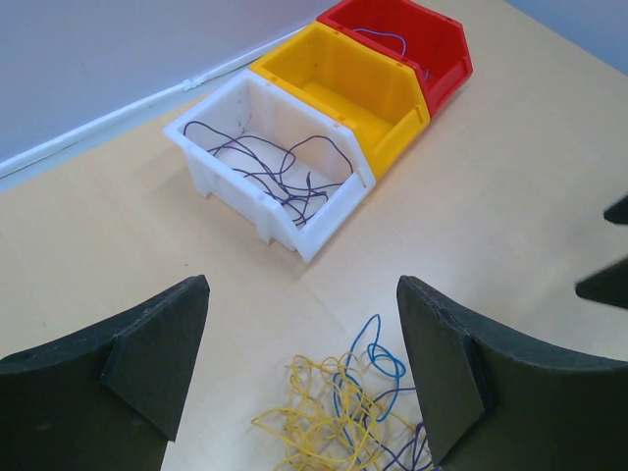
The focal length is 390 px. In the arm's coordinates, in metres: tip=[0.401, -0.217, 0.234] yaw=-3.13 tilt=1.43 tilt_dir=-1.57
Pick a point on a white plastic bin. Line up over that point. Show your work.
White plastic bin: at (249, 107)
Where the gripper would land: (298, 388)
Gap right in the image ≈ -0.060 m
Gap up in the image ≈ 0.287 m
Image right, in the arm's axes = (cos(yaw), sin(yaw)) = (cos(-3.13), sin(-3.13)) = (-1.000, -0.012)
Image up, in the arm's axes = (-sin(yaw), cos(yaw)) = (0.012, -1.000)
Move = gap right × image right + gap up × image up = -0.060 × (-1.000, -0.012) + 0.287 × (0.012, -1.000) = (0.063, -0.286) m
Target = tip + move = (0.401, -0.217) + (0.063, -0.286) = (0.464, -0.503) m
Length of the move = √(0.063² + (-0.286)²) = 0.293 m
Lined up to begin with (within 0.02 m)? 0.293 ≥ 0.02, so no
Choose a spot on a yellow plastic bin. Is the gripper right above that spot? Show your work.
Yellow plastic bin: at (360, 87)
Where the gripper would land: (298, 388)
Gap right in the image ≈ 0.071 m
Gap up in the image ≈ 0.345 m
Image right, in the arm's axes = (cos(yaw), sin(yaw)) = (cos(-3.13), sin(-3.13)) = (-1.000, -0.012)
Image up, in the arm's axes = (-sin(yaw), cos(yaw)) = (0.012, -1.000)
Move = gap right × image right + gap up × image up = 0.071 × (-1.000, -0.012) + 0.345 × (0.012, -1.000) = (-0.067, -0.346) m
Target = tip + move = (0.401, -0.217) + (-0.067, -0.346) = (0.334, -0.563) m
Length of the move = √((-0.067)² + (-0.346)²) = 0.352 m
Lined up (within 0.02 m)? 0.352 ≥ 0.02, so no
